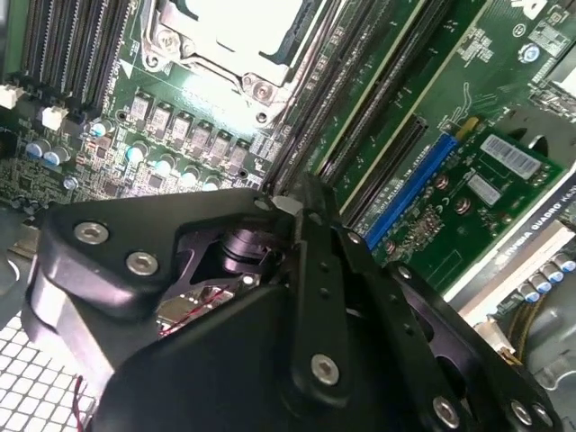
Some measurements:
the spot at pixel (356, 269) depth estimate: 4.3 in
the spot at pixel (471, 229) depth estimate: 5.4 in
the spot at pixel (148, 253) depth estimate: 2.9 in
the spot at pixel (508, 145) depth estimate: 5.4 in
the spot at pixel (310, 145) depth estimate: 7.1 in
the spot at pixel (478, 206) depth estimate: 5.5 in
